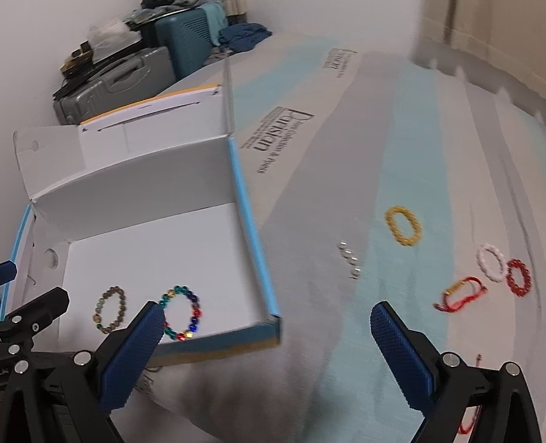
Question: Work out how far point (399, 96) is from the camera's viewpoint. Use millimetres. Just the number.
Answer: 663

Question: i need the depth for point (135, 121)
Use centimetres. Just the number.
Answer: 46.4

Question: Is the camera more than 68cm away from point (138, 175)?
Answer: No.

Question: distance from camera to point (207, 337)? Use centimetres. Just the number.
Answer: 16.7

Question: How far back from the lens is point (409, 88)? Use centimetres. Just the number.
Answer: 70.0

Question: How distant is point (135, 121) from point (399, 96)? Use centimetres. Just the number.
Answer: 73.9

